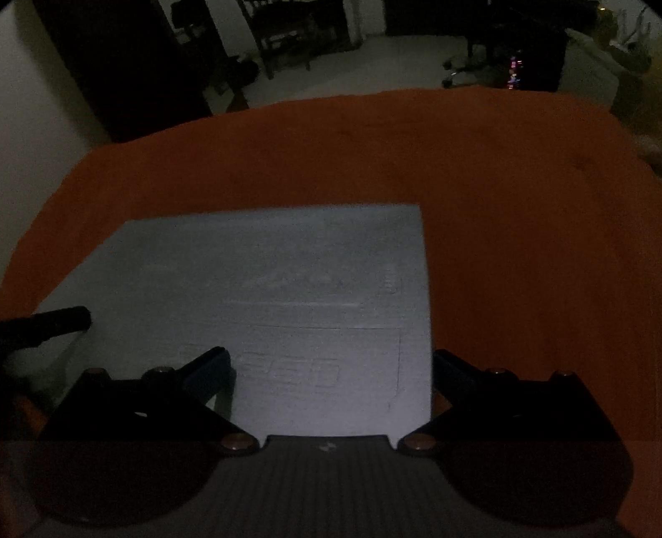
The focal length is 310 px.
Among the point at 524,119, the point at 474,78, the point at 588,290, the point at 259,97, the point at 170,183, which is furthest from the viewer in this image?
the point at 259,97

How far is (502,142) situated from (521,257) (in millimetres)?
223

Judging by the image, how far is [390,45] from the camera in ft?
6.542

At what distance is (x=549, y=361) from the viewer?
239 millimetres

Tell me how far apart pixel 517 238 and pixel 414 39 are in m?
2.543

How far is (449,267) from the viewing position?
32.2 centimetres

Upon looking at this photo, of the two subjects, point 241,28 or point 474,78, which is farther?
point 241,28

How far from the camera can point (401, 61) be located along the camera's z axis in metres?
1.747

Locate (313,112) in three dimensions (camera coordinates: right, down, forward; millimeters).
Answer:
(-35, -316, 571)

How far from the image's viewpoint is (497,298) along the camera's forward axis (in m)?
0.289

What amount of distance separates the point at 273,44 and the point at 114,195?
90.57 inches

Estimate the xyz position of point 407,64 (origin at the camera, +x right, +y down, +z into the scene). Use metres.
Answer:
(0.503, -1.372, 1.705)

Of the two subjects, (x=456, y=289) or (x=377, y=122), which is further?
(x=377, y=122)

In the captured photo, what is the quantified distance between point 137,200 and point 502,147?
27.98 inches

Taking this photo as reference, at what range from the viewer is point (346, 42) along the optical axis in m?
2.175

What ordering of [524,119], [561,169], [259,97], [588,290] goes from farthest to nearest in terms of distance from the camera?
[259,97] → [524,119] → [561,169] → [588,290]

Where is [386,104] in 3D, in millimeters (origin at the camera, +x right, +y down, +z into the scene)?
(106, -317, 532)

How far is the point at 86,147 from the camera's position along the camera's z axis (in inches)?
48.57

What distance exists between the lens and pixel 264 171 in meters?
0.494

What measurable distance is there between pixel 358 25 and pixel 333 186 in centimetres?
270.5

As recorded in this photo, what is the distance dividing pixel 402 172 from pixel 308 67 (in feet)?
7.166

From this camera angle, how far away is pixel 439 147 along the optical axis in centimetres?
43.2
